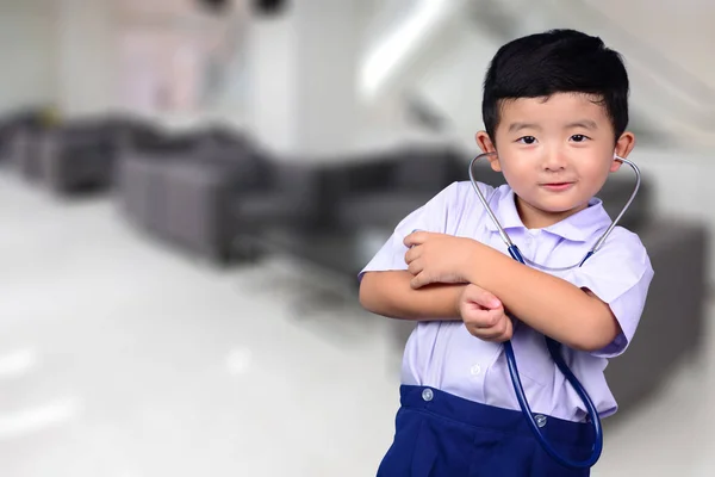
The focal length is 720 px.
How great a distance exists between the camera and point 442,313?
22.5 inches

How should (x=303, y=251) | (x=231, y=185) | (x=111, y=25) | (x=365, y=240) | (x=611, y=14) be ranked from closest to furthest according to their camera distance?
(x=611, y=14), (x=365, y=240), (x=303, y=251), (x=231, y=185), (x=111, y=25)

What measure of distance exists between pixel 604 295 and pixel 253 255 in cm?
412

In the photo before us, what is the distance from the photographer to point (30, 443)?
7.50 ft

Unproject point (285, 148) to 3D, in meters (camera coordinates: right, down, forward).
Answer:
(-0.60, -0.75, 5.99)

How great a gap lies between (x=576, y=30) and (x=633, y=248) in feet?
0.57

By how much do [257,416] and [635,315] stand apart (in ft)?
6.82

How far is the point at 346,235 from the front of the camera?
3500 mm

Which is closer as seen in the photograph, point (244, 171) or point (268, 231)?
point (268, 231)

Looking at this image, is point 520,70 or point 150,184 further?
point 150,184

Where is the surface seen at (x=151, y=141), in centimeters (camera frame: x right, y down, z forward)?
(-231, -109, 807)

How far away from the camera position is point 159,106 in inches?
456

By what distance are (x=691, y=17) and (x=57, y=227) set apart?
5.73m

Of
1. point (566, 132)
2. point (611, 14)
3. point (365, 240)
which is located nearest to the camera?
point (566, 132)

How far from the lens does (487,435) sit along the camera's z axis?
1.94 ft

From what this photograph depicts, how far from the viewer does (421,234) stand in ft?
1.88

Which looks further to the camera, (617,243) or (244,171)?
(244,171)

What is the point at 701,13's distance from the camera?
0.82 m

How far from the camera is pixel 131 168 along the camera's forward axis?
219 inches

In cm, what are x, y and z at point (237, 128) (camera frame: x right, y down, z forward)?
(-124, -114, 743)

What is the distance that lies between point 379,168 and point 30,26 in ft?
30.2

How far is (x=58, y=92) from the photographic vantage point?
36.4 feet

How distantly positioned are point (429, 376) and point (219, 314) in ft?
10.2
